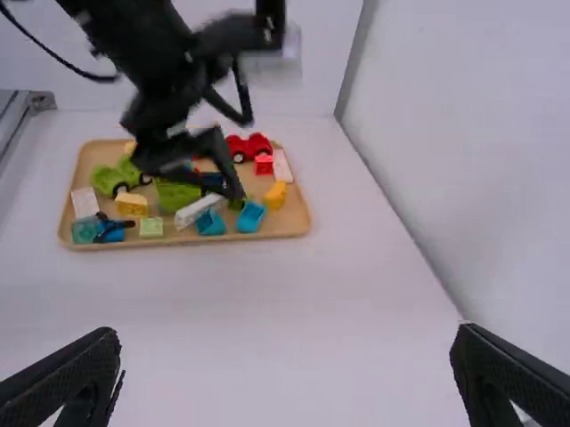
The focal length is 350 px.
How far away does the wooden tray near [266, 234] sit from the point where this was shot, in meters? Its depth is about 0.553 m.
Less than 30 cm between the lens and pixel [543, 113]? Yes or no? No
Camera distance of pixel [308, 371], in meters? That's 0.416 m.
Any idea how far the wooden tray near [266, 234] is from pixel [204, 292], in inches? Somewhere around 5.4 in.
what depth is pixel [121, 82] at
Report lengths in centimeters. Close to 71.4 cm.
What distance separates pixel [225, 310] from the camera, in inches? Maybe 18.0 in.
